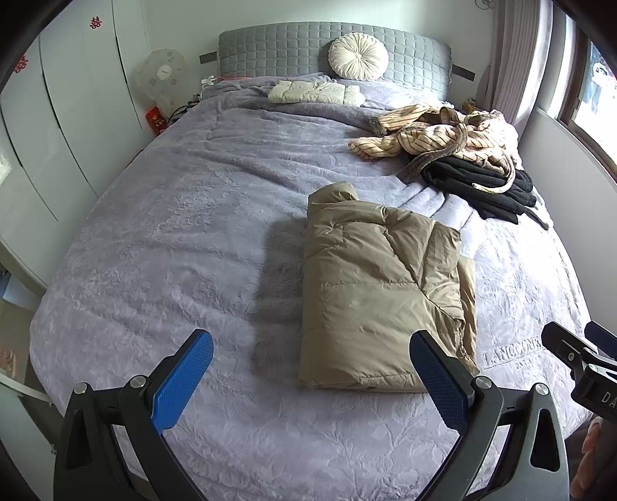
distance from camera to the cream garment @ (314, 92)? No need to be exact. about 40 inches
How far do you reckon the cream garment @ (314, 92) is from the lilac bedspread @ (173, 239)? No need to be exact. about 40 inches
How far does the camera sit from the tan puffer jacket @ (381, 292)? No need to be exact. about 13 inches
